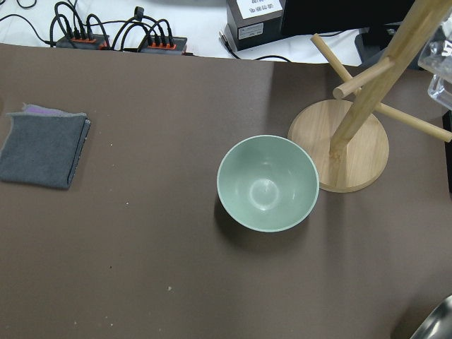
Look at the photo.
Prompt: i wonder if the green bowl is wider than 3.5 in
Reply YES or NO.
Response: YES.

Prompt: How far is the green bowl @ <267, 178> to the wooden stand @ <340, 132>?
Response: 4.7 in

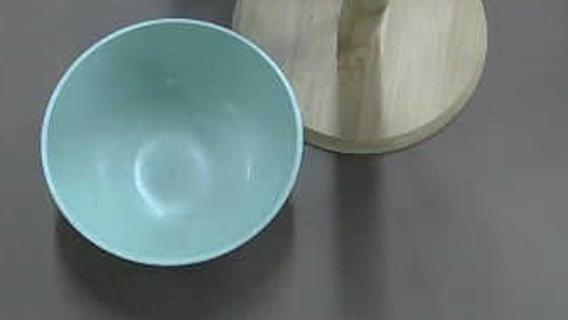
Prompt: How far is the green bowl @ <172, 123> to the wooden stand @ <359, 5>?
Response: 4.8 in

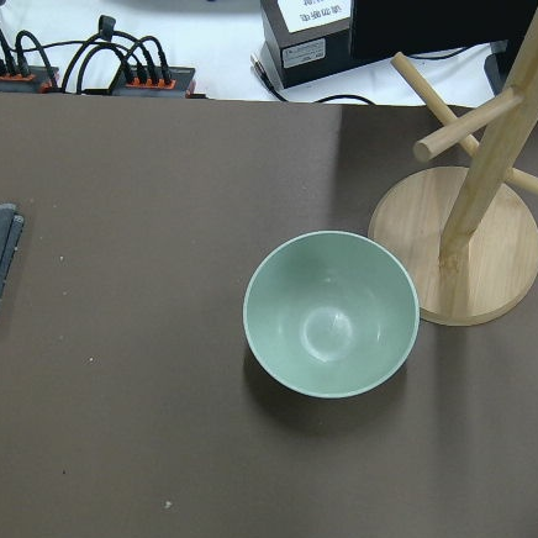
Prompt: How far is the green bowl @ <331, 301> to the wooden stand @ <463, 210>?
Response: 5.2 in

